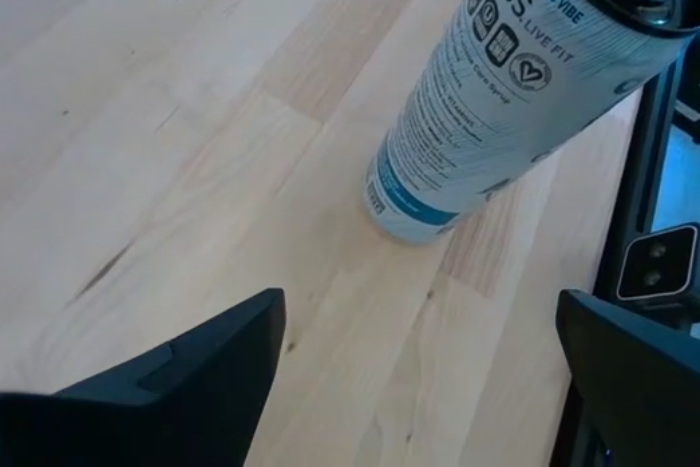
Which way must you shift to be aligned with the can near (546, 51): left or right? Right.
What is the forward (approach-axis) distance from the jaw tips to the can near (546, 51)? 21 millimetres.
